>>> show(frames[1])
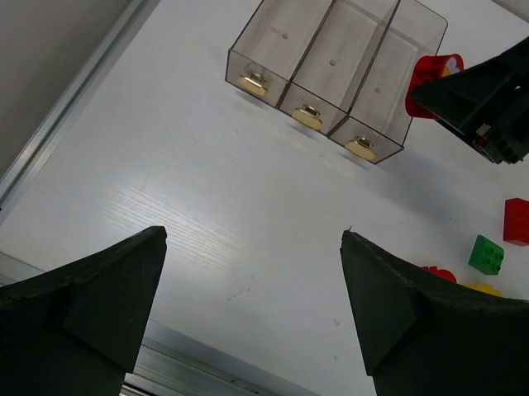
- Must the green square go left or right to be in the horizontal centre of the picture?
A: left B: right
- A
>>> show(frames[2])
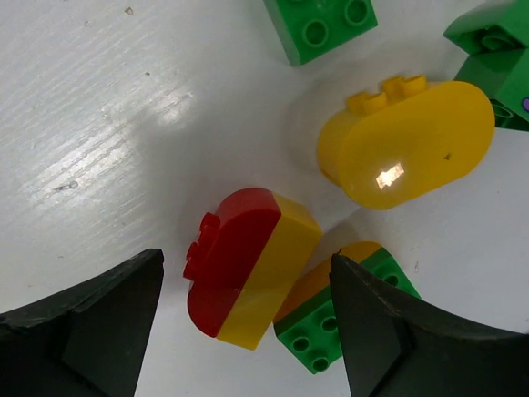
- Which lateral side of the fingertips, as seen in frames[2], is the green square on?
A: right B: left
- A
